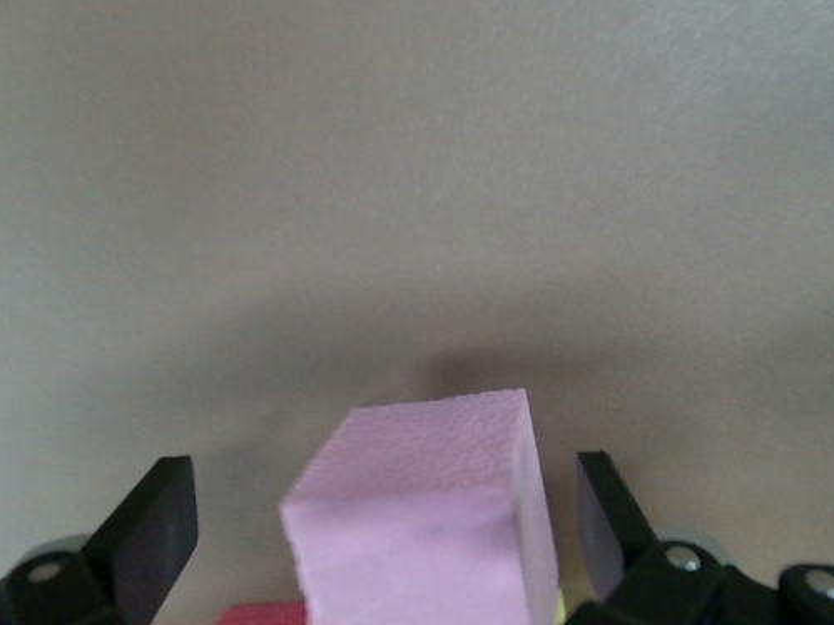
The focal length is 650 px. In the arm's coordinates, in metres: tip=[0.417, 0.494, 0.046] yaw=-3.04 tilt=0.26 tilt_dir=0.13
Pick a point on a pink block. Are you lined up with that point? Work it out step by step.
Pink block: at (417, 517)
Going straight down, the gripper lands at: (387, 461)
Offset right in the picture ≈ 0.011 m
Offset up in the picture ≈ -0.006 m
Picture right, in the arm's axes = (cos(yaw), sin(yaw)) = (cos(-3.04), sin(-3.04)) = (-0.995, -0.101)
Picture up, in the arm's axes = (-sin(yaw), cos(yaw)) = (0.101, -0.995)
Move = offset right * picture right + offset up * picture up = 0.011 * (-0.995, -0.101) + (-0.006) * (0.101, -0.995) = (-0.012, 0.005) m
New position = tip + move = (0.417, 0.494) + (-0.012, 0.005) = (0.405, 0.499) m
Distance to move = sqrt((-0.012)^2 + 0.005^2) = 0.013 m
Lined up (within 0.02 m)? 0.013 < 0.02, so yes
